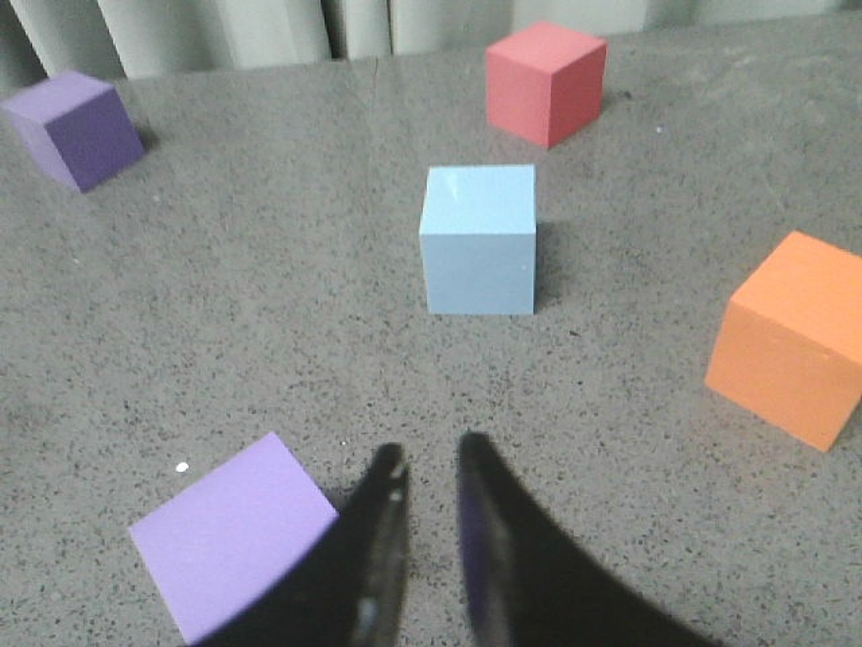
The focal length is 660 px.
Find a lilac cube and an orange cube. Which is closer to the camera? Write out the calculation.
Lilac cube: at (232, 533), depth ≈ 23.5 cm
Orange cube: at (791, 337), depth ≈ 27.6 cm
Comparison: 23.5 < 27.6
Closer to the camera: lilac cube
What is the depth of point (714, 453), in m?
0.305
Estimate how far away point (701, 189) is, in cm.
43.9
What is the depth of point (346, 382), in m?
0.353
